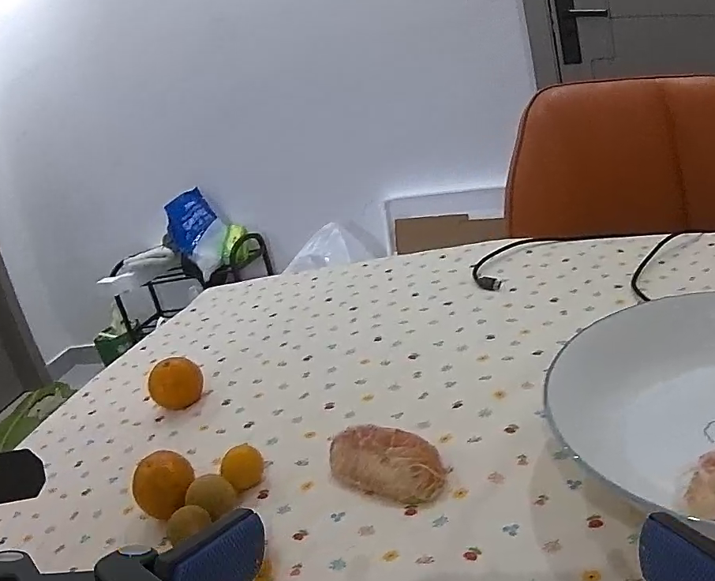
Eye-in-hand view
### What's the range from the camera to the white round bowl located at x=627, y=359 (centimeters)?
30.3 cm

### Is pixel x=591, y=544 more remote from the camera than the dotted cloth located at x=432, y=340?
no

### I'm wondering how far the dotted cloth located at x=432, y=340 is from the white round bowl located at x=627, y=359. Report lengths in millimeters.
157 mm

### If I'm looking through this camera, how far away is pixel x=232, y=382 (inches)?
17.7 in

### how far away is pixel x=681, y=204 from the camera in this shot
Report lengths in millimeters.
648 mm

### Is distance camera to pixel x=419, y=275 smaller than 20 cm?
no

